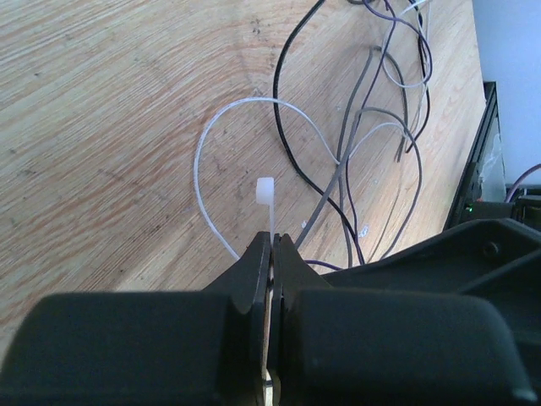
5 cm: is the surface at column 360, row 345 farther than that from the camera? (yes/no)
No.

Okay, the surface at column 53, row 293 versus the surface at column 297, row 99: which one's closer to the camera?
The surface at column 53, row 293.

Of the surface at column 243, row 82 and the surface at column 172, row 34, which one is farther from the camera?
The surface at column 243, row 82.

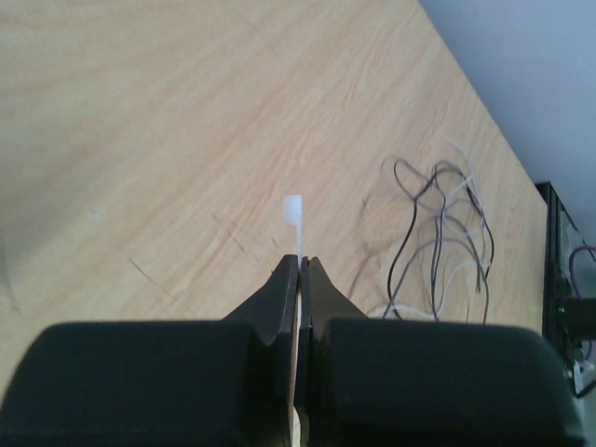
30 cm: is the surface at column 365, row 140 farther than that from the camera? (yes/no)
Yes.

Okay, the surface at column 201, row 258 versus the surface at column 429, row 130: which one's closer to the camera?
The surface at column 201, row 258.

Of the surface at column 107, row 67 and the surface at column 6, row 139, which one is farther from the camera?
The surface at column 107, row 67.

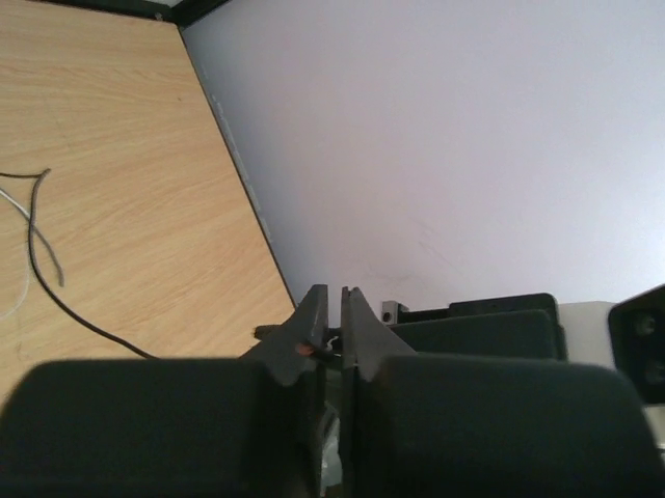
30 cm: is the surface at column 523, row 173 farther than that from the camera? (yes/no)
Yes.

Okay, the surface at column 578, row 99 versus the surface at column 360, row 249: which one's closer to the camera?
The surface at column 578, row 99.

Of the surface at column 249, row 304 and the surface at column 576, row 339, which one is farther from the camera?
The surface at column 249, row 304.

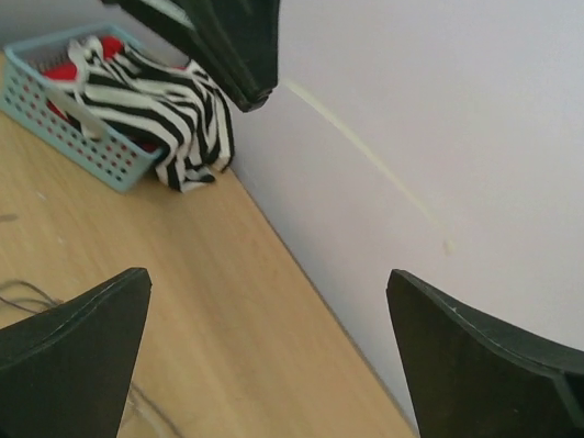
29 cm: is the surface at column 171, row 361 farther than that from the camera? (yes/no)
Yes.

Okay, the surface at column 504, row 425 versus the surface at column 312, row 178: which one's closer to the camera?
The surface at column 504, row 425.

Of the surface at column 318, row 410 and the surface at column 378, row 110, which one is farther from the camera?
The surface at column 378, row 110.

